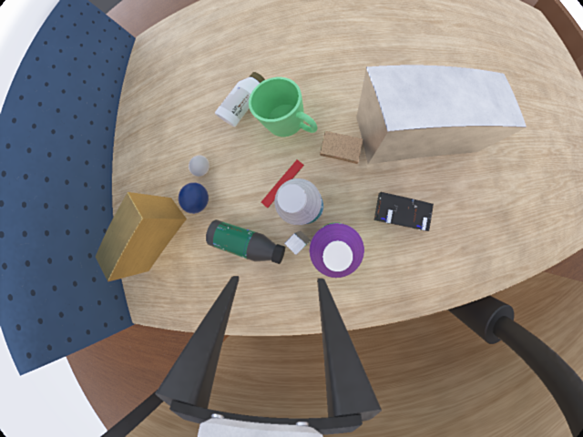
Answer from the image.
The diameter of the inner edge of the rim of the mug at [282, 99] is 73 mm.
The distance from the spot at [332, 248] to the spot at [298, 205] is 57 mm.
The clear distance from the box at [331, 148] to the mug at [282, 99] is 18 mm.
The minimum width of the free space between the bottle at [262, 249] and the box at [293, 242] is 12 mm.
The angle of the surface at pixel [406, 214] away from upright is 90 degrees.
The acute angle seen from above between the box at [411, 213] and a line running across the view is 11 degrees.
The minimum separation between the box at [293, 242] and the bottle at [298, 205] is 12 mm.
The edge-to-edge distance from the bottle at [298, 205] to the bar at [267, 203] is 19 mm.
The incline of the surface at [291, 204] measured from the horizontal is 0 degrees.
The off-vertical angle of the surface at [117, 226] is 90 degrees.
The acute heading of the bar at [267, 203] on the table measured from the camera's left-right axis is 49 degrees.
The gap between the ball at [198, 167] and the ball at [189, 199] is 13 mm.
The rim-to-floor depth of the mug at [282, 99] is 76 mm.
